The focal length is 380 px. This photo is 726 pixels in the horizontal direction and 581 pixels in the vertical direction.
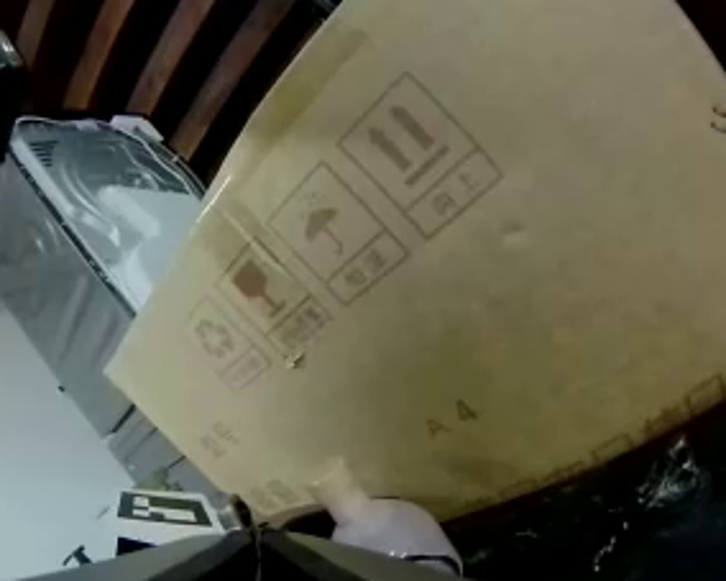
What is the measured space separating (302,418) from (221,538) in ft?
0.61

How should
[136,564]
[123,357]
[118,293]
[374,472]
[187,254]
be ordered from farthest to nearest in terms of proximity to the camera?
[118,293], [123,357], [374,472], [187,254], [136,564]

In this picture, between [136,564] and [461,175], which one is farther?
[461,175]

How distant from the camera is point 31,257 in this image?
733mm

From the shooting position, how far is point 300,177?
20.8 cm

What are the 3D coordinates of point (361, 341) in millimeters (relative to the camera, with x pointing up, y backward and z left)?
(-31, -237, 0)

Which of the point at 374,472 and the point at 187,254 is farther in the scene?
the point at 374,472

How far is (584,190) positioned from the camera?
0.19 meters

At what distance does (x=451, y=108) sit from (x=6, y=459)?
262.3cm

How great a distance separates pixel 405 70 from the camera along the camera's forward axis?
18.2 centimetres

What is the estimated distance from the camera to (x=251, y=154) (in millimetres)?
208

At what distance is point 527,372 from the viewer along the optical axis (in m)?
0.22

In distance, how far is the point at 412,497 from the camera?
0.902 ft

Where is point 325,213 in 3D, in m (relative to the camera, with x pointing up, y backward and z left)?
(0.042, -0.213, 0.019)

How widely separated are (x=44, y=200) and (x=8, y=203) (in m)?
0.18

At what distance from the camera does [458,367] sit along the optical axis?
0.23 metres

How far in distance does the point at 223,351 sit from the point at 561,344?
0.722 ft
